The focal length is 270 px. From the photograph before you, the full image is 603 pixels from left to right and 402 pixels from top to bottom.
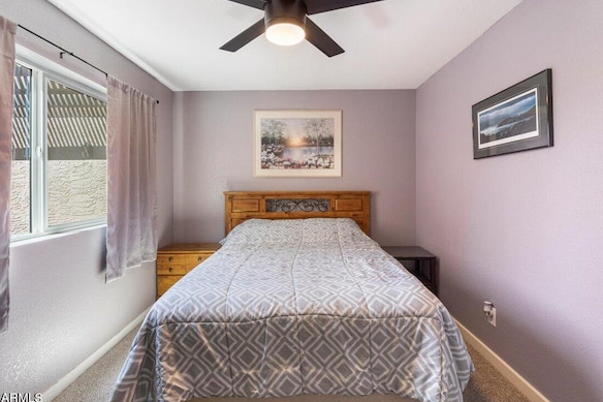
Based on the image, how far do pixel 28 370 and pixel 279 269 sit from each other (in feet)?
5.07

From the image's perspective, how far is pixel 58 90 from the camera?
74.4 inches

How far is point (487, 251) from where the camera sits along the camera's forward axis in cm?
209

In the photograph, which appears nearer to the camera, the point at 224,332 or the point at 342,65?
the point at 224,332

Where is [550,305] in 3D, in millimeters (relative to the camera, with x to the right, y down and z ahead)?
(1444, 602, 1576)

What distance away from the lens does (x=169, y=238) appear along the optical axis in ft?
10.8

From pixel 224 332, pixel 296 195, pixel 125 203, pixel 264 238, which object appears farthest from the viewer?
pixel 296 195

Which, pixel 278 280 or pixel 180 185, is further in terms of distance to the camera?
pixel 180 185

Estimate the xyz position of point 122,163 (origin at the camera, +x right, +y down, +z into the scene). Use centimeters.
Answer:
(-153, -32, 226)

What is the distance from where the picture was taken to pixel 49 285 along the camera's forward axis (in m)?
1.69

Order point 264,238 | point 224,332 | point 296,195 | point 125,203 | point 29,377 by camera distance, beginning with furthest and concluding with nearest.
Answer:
point 296,195 > point 264,238 > point 125,203 > point 29,377 > point 224,332

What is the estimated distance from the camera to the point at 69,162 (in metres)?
2.01

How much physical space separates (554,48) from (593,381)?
5.77ft

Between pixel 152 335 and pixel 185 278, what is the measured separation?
0.40 metres

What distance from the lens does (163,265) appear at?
2.94 meters

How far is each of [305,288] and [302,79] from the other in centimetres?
234

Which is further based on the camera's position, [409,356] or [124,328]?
[124,328]

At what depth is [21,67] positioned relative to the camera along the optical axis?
5.37ft

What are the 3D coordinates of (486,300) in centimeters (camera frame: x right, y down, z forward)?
(143, 77, 210)

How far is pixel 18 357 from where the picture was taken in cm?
148

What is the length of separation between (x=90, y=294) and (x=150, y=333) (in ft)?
3.67

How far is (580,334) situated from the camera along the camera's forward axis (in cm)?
141

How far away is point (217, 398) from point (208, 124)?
9.43ft
